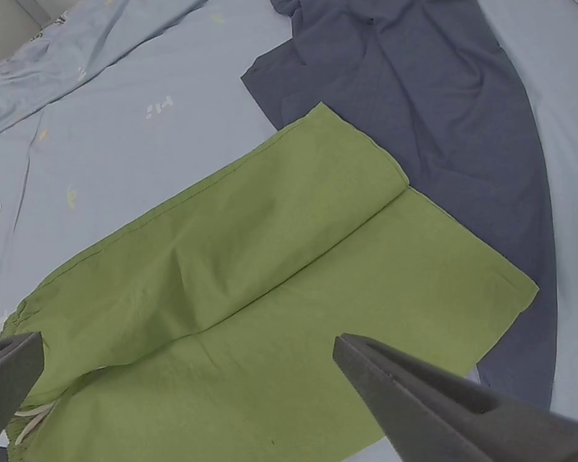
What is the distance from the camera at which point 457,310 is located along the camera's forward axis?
249 mm

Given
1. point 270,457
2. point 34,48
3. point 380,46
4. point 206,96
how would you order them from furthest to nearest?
point 34,48
point 206,96
point 380,46
point 270,457

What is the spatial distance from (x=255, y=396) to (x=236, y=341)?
49 millimetres

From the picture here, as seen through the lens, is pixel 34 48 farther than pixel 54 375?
Yes

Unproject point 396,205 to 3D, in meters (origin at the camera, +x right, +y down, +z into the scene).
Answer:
(0.097, -0.021, 0.296)

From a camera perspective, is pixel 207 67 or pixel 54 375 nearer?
pixel 54 375

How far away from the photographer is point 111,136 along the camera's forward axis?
0.443 meters

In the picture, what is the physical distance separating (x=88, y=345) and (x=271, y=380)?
0.560 feet

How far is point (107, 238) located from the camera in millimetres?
360

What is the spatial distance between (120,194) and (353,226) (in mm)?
300

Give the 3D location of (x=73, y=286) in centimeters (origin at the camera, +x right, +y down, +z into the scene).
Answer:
(-25.9, 7.8, 33.6)

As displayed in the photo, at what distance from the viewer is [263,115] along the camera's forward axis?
1.276ft

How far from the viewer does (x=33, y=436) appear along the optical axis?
0.819 ft

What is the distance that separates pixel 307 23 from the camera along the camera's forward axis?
41.0cm

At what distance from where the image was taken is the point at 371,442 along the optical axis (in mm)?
235

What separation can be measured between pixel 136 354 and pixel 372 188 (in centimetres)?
26.1

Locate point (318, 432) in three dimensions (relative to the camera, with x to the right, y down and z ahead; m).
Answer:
(0.031, 0.158, 0.245)

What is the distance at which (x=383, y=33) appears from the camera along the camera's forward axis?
38.2cm

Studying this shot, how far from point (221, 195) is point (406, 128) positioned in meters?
0.208

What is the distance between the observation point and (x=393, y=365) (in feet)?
0.271

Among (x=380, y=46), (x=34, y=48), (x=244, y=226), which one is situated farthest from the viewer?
(x=34, y=48)

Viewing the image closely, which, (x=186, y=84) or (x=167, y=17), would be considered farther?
(x=167, y=17)

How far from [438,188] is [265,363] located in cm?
21.4
